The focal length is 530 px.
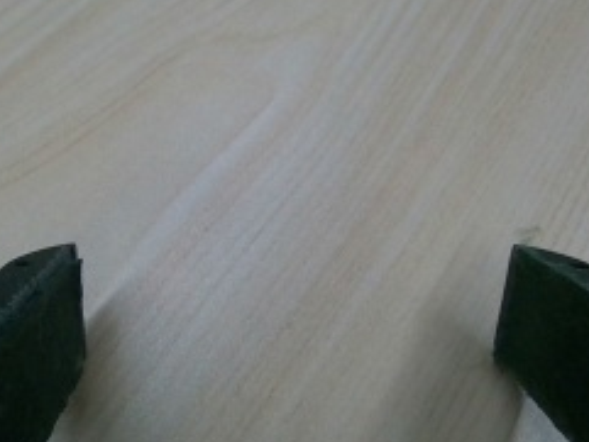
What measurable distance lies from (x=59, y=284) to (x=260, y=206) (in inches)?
1.99

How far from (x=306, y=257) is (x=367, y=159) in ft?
0.10

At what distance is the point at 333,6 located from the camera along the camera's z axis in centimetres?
15.0

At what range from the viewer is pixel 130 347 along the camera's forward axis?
0.326 ft

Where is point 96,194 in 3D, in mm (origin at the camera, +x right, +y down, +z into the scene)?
(-44, -6, 115)

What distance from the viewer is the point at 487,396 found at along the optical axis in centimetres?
10.2

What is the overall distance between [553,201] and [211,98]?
82 mm

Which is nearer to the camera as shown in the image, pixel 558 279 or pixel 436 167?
pixel 558 279

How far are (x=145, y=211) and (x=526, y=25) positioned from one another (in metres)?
0.11

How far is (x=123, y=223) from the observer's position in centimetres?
11.2

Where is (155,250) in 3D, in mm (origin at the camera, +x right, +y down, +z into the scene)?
(-30, 6, 110)

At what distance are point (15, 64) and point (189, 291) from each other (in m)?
0.08

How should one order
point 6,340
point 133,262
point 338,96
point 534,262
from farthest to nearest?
point 338,96 > point 133,262 > point 534,262 > point 6,340

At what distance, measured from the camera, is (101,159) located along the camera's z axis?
0.12 m

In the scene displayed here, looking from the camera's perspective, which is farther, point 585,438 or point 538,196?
point 538,196

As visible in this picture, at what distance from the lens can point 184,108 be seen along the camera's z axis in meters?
0.13

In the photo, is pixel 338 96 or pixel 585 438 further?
pixel 338 96

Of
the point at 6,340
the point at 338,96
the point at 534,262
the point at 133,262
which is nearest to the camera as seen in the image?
the point at 6,340

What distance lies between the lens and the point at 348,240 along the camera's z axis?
0.12 metres

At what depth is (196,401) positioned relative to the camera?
9.6cm

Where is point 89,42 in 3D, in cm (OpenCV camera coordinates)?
(-5.4, -4.7, 13.7)

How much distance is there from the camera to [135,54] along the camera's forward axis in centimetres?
13.6

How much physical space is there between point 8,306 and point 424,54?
0.12 metres
